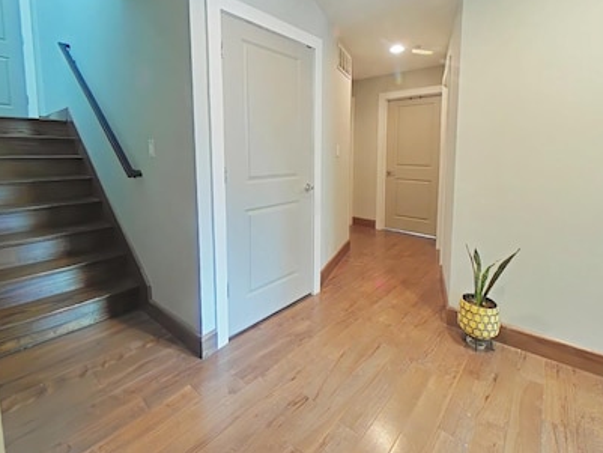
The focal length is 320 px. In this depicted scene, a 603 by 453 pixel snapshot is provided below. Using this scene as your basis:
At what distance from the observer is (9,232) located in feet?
7.70

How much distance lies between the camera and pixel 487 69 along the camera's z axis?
5.81ft

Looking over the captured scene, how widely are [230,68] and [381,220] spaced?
341cm

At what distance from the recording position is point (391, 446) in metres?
1.43

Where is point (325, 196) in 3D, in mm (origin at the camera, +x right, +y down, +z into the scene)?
(216, -312, 2902)

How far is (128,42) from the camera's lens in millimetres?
1985

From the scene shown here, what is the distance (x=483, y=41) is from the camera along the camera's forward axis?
1748mm

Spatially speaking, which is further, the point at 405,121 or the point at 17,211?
the point at 405,121

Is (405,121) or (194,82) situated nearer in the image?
(194,82)

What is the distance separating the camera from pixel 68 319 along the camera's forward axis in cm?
215

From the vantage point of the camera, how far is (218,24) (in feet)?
5.28

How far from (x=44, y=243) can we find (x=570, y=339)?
3326 millimetres

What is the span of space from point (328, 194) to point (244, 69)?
4.69 feet

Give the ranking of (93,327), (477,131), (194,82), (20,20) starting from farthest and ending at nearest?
(20,20) > (93,327) > (477,131) > (194,82)

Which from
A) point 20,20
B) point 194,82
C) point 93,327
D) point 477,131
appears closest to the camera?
point 194,82

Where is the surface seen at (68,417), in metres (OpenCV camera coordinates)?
(-1.01, 0.79, 1.56)

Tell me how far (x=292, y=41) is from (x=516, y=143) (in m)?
1.56

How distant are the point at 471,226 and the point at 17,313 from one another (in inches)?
110

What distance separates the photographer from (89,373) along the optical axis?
1.81 m

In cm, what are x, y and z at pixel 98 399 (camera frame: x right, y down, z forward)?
(-94, 77, 166)

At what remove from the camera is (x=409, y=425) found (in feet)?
5.00

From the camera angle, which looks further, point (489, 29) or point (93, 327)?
point (93, 327)

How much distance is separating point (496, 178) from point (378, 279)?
144 centimetres
